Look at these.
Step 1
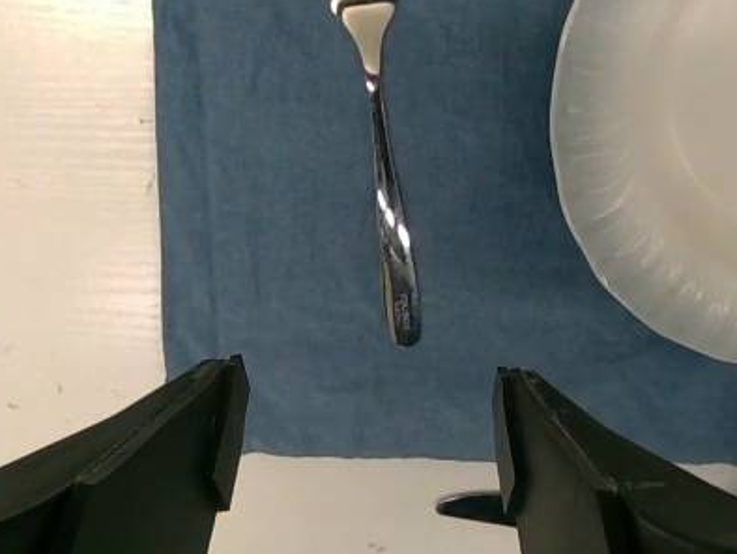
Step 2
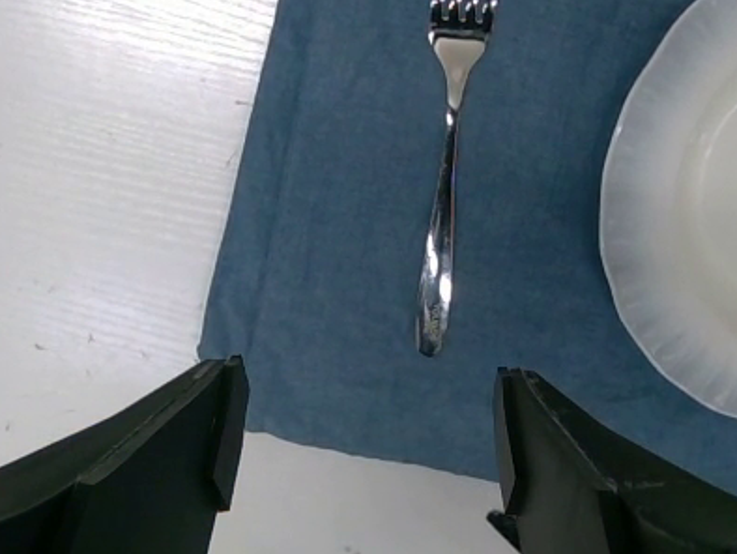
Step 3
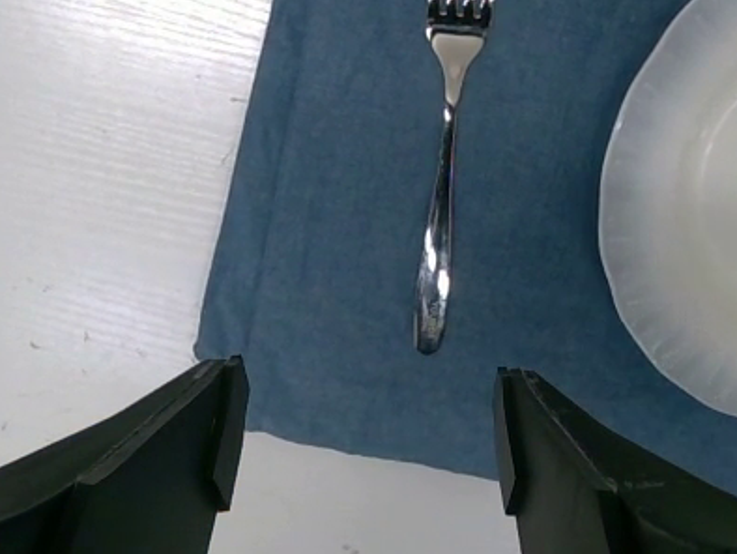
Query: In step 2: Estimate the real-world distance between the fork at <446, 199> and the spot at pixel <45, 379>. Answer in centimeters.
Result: 21.4
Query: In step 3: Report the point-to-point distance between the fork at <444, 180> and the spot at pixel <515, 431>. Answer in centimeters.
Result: 19.9
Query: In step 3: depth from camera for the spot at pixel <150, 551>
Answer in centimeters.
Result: 10.4
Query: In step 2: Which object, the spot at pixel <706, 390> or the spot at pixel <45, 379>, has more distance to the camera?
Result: spot at pixel <45, 379>
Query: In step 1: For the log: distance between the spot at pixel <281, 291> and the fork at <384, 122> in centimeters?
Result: 8.3
